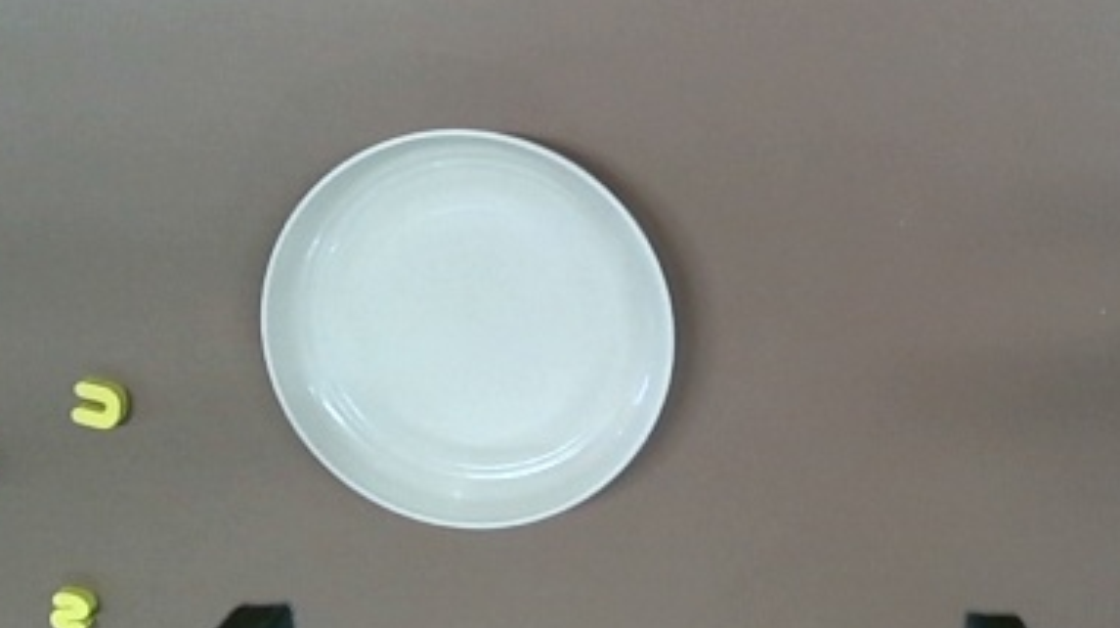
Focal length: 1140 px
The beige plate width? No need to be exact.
200 mm.
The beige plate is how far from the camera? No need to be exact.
561 mm.
